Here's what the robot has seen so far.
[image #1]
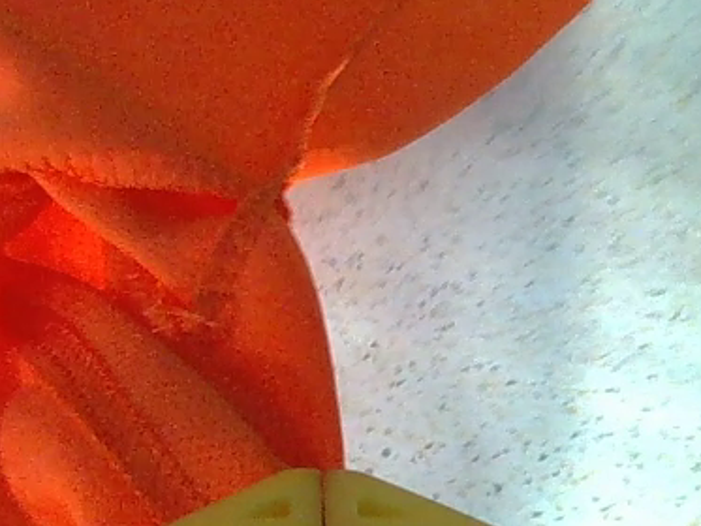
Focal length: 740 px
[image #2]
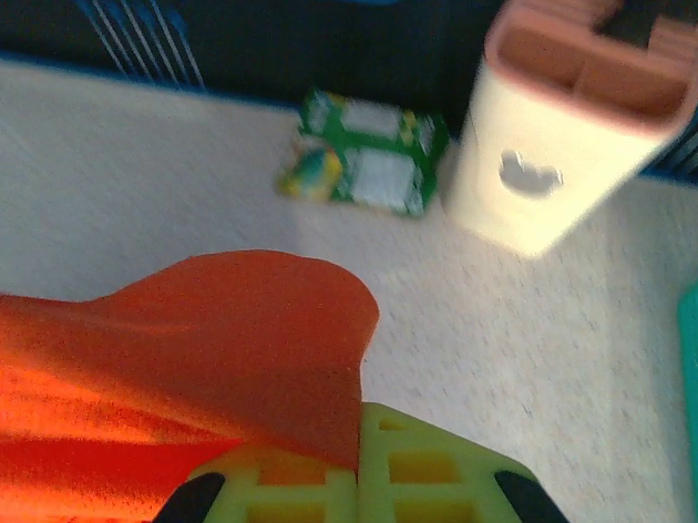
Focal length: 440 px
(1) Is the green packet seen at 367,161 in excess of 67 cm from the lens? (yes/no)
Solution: No.
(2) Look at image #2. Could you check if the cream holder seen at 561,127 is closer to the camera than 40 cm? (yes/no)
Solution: Yes.
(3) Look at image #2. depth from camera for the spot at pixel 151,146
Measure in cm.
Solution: Looking through the camera, the spot at pixel 151,146 is about 50 cm away.
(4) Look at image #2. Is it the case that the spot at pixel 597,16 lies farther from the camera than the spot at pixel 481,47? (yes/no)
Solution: No.
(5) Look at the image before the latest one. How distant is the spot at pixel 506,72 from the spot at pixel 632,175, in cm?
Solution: The distance separating the spot at pixel 632,175 and the spot at pixel 506,72 is roughly 7 cm.
